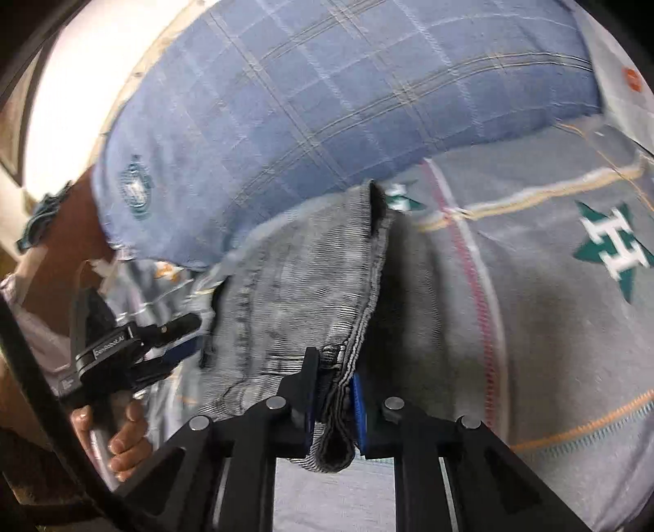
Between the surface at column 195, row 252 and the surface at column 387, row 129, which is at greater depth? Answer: surface at column 195, row 252
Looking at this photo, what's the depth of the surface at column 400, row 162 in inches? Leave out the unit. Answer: 13.1
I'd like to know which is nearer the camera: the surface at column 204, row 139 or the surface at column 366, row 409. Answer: surface at column 366, row 409
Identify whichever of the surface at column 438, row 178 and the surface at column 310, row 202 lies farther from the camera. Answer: surface at column 310, row 202
